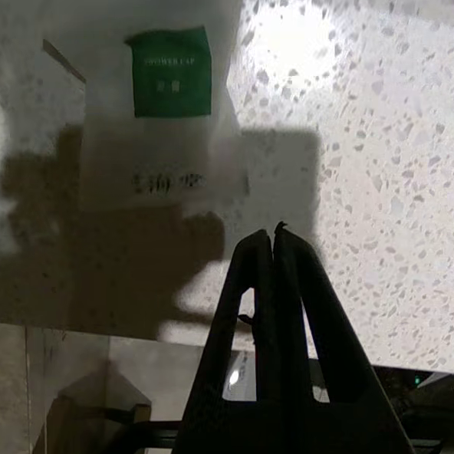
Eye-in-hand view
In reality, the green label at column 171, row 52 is 2.6 centimeters wide.
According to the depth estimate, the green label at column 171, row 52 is 15.7 centimeters from the camera.
